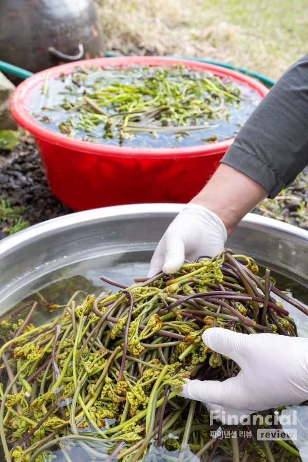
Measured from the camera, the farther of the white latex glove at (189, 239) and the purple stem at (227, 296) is the white latex glove.
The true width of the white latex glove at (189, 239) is 3.5in.
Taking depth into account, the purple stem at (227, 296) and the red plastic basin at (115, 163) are 20.3in apart.
